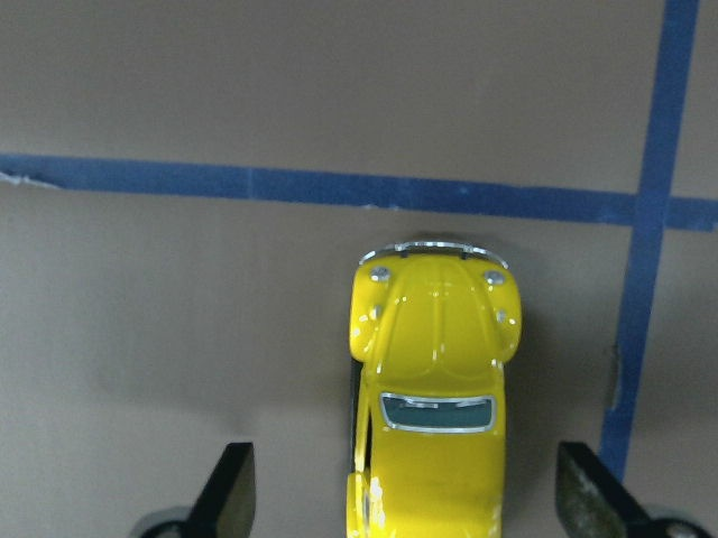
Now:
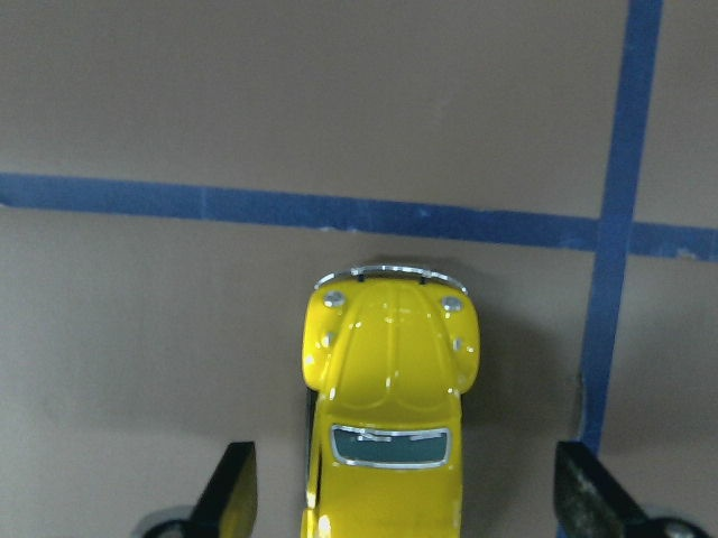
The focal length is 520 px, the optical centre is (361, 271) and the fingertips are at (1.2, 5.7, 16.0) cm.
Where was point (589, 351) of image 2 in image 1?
[625, 322]
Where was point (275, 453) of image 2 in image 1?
[321, 422]
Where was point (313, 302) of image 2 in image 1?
[359, 277]
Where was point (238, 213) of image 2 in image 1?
[283, 193]
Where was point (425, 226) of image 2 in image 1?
[465, 204]
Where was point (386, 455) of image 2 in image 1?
[434, 421]
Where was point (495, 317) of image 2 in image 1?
[532, 291]
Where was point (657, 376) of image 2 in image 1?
[692, 347]
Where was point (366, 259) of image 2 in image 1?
[408, 235]
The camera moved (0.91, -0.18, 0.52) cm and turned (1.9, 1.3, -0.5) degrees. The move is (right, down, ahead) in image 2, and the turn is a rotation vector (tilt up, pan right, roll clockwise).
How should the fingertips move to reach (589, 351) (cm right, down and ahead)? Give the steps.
Match in image 1: (625, 322)
Lens distortion: small
Corrected for the turn = (625, 322) rotated by (-1.9, -1.3, 0.5) degrees = (611, 341)
Shift in x = 611 - 589 = 22 px
Pixels from centre = 611 - 361 = 250 px
Depth = (focal length * move right - pixels from centre * move ahead) / shift = (520 * 0.91 - 250 * 0.52) / 22 = (473.2 - 130) / 22 = 343.2 / 22 = 15.6 cm
Right of the camera = (x - centre x) * depth / focal length = (589 - 361) * 15.6 / 520 = 6.8 cm
Down from the camera = (y - centre y) * depth / focal length = (351 - 271) * 15.6 / 520 = 2.4 cm
From the fingertips = (right, down, depth) - fingertips = (6.8, 2.4, 15.6) - (1.2, 5.7, 16.0) = (5.6, -3.3, -0.4) cm
If I closed now, would that point be between the fingertips? no
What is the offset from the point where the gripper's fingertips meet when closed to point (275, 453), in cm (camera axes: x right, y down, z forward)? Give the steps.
Match in image 1: (321, 422)
Lens distortion: small
Corrected for the turn = (321, 422) rotated by (-1.9, -1.3, 0.5) degrees = (307, 441)
Shift in x = 307 - 275 = 32 px
Pixels from centre = 307 - 361 = -54 px
Depth = (focal length * move right - pixels from centre * move ahead) / shift = (520 * 0.91 - (-54) * 0.52) / 32 = (473.2 - (-28.08)) / 32 = 501.28 / 32 = 15.7 cm
Right of the camera = (x - centre x) * depth / focal length = (275 - 361) * 15.7 / 520 = -2.6 cm
Down from the camera = (y - centre y) * depth / focal length = (453 - 271) * 15.7 / 520 = 5.5 cm
From the fingertips = (right, down, depth) - fingertips = (-2.6, 5.5, 15.7) - (1.2, 5.7, 16.0) = (-3.8, -0.2, -0.3) cm
If I closed now, would that point be between the fingertips? maybe
